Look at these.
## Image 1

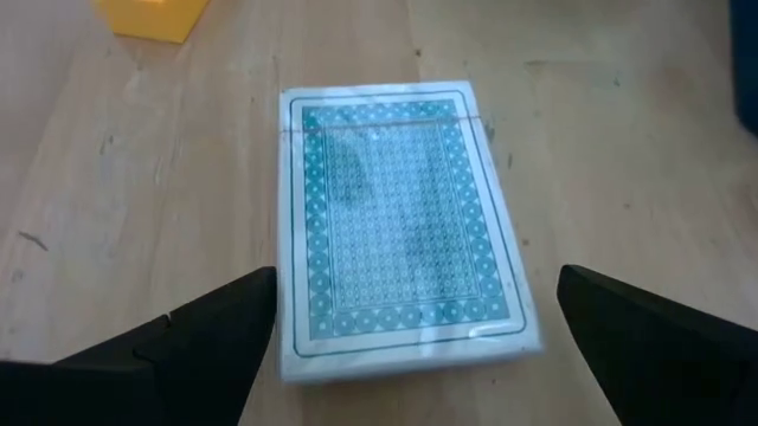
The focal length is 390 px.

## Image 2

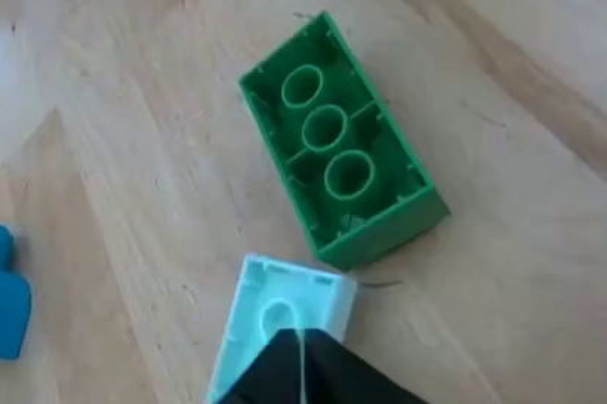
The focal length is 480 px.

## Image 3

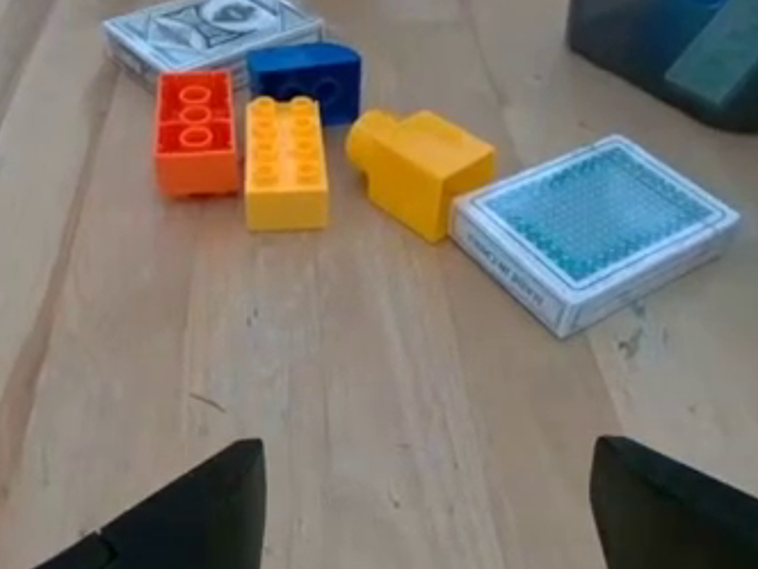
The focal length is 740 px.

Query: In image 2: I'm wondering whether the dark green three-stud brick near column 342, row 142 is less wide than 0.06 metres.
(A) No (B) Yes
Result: B
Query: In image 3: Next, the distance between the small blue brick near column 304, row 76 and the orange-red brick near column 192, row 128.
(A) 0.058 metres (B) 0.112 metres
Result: A
